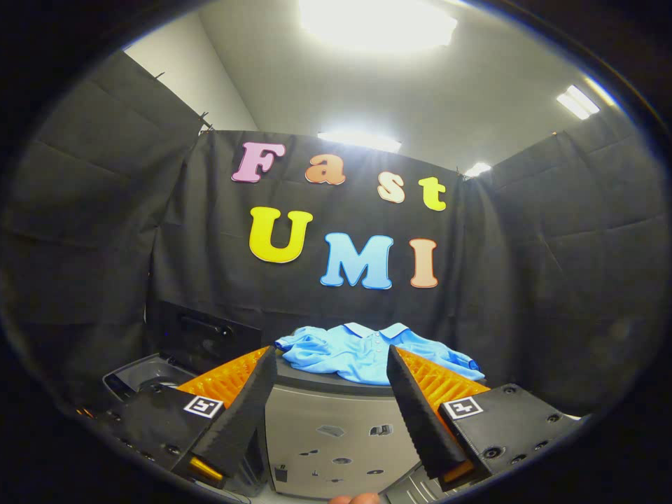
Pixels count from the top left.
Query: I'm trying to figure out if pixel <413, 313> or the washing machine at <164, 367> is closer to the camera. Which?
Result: The washing machine at <164, 367> is the nearer one.
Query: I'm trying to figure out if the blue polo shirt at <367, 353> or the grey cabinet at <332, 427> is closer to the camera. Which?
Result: The grey cabinet is the nearer one.
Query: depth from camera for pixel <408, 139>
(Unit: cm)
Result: It's about 264.2 cm away.
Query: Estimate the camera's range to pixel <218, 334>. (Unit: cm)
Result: Estimated at 50.9 cm.
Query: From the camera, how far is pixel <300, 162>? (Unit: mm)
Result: It's roughly 1246 mm from the lens.
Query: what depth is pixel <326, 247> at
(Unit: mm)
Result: It's 1170 mm away.
